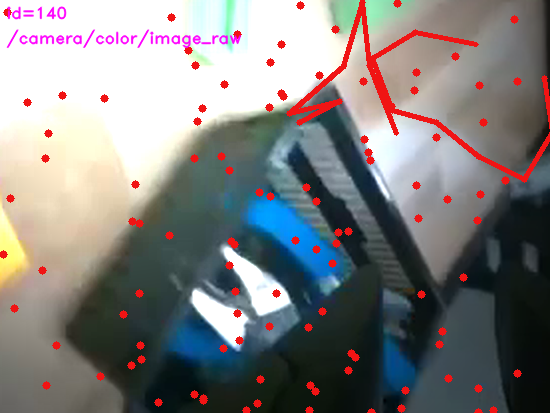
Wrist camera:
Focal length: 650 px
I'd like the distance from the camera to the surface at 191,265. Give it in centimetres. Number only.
19.0
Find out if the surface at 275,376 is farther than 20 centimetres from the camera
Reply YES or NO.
NO
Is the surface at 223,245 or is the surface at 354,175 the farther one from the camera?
surface at 354,175
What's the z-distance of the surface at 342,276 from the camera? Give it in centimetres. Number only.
26.2
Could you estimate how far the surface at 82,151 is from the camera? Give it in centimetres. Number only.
21.0
